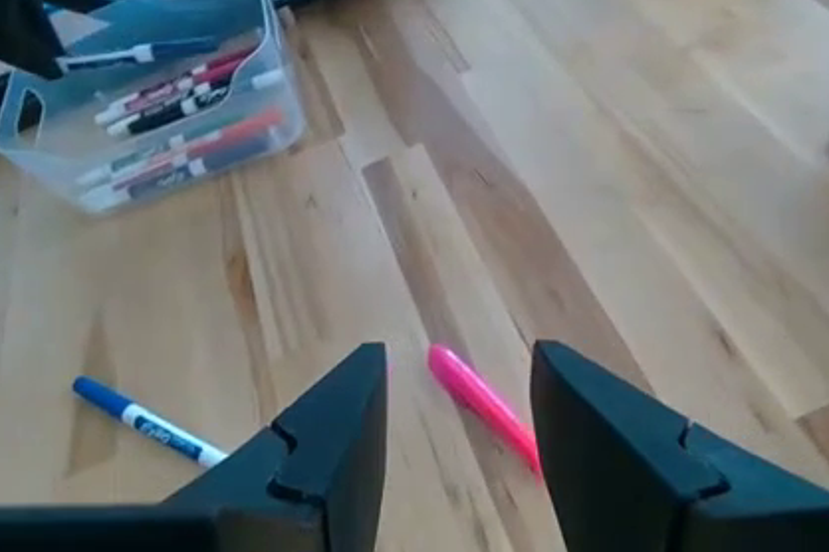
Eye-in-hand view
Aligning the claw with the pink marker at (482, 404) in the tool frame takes 2.6 cm to the right and 11.7 cm down.
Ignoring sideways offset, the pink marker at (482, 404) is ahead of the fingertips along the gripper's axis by 16.6 cm.
